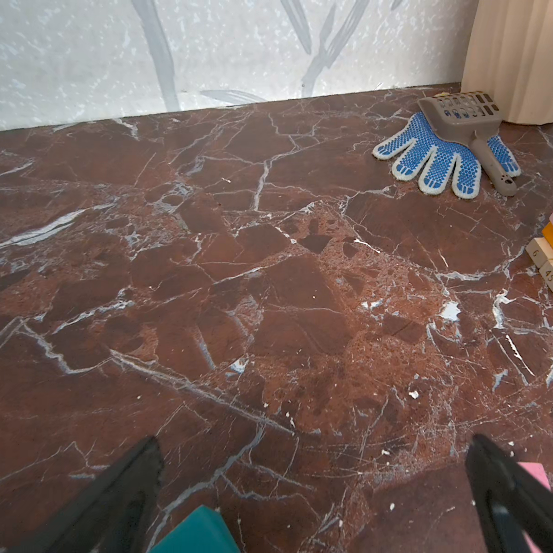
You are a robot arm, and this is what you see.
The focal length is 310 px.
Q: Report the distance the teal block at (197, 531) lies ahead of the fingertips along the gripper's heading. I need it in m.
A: About 0.015m.
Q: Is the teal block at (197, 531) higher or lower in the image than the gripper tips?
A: Lower.
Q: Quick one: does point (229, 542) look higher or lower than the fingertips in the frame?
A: Lower.
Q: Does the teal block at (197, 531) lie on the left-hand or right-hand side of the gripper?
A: Left.
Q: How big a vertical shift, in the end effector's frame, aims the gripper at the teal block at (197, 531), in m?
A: 0.070m down.
